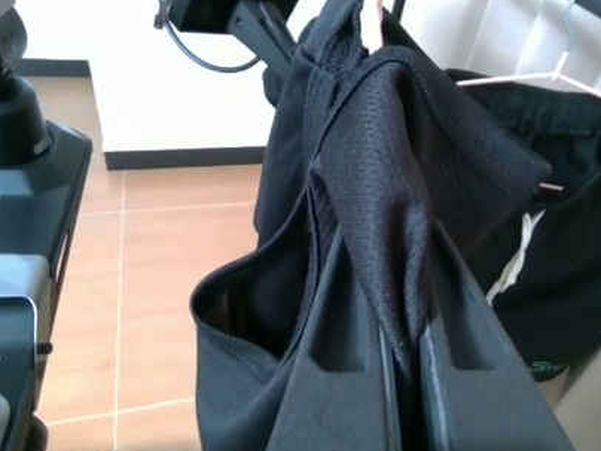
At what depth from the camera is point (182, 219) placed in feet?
5.688

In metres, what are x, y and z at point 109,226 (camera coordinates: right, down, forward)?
(-0.626, 0.006, 1.669)

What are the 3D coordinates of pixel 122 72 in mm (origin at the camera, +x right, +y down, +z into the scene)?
(-594, -518, 1714)

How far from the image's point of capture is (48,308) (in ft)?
1.518

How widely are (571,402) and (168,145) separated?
1594 mm

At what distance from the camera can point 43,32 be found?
214.8 cm

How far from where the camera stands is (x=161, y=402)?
1247 mm

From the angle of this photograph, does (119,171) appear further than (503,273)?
Yes

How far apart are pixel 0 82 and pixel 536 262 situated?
61.4 cm

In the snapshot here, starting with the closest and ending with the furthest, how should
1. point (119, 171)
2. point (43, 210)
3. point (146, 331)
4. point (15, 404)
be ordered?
point (15, 404)
point (43, 210)
point (146, 331)
point (119, 171)

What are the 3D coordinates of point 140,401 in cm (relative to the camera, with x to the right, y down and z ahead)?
(-39.8, 44.3, 124.2)

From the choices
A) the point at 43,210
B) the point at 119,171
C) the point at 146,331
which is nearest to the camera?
the point at 43,210

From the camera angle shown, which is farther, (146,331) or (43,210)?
(146,331)

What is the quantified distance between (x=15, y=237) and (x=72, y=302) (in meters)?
1.029

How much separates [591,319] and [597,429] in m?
0.235

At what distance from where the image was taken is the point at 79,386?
1255 millimetres

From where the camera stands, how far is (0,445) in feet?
1.233

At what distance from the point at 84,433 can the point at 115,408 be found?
0.276ft

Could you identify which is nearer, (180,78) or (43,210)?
(43,210)

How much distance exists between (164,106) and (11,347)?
1501 millimetres

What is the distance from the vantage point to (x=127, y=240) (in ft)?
5.358

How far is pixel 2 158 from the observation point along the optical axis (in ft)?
1.745

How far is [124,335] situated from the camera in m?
1.371
